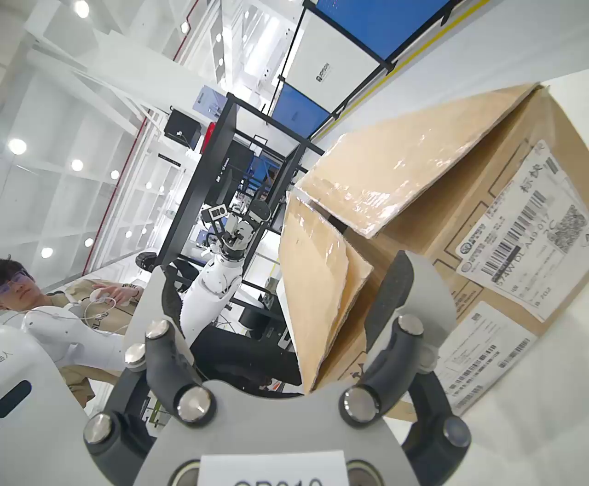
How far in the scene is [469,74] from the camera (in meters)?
1.232

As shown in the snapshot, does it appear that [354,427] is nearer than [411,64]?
Yes

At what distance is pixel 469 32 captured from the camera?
1.356 m

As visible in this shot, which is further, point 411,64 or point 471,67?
point 411,64

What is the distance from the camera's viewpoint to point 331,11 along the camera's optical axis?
6.588 ft

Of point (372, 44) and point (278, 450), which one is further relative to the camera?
point (372, 44)

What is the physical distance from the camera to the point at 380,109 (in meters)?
2.270

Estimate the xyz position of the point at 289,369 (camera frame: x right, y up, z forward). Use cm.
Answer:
(2.4, -58.3, 104.5)

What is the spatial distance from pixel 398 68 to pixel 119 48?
3.960 m

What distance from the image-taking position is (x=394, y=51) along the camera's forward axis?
215.7cm

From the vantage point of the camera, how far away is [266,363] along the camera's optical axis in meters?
1.003

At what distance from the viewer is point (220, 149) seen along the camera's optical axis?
1034 mm

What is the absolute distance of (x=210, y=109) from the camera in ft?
11.368

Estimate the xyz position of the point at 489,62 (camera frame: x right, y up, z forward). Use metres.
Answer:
(1.191, 1.057, 1.107)

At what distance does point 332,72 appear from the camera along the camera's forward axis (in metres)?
2.746

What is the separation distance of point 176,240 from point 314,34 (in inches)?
111.04

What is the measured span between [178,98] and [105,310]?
12.319 feet

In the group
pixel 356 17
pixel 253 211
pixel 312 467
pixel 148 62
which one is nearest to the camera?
pixel 312 467

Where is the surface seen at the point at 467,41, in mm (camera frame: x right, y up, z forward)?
(1295, 1439, 1353)

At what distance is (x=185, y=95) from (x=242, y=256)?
3.968 meters

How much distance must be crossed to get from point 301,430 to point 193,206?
1135 mm

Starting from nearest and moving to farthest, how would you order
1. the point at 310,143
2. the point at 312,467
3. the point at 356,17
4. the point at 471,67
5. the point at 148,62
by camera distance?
the point at 312,467
the point at 310,143
the point at 471,67
the point at 356,17
the point at 148,62

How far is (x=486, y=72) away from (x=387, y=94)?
1307 millimetres
